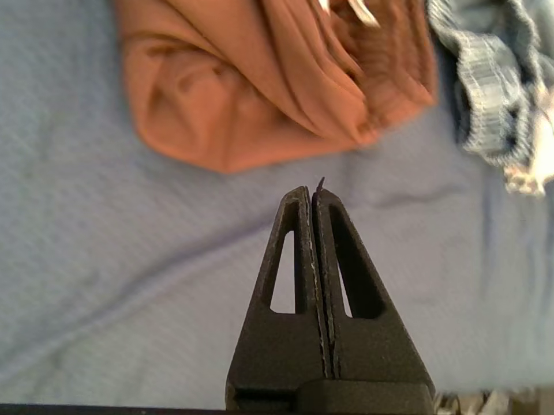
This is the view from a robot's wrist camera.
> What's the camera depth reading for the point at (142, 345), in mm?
around 256 mm
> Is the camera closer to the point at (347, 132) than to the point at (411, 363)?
no
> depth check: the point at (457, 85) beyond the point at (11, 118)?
yes
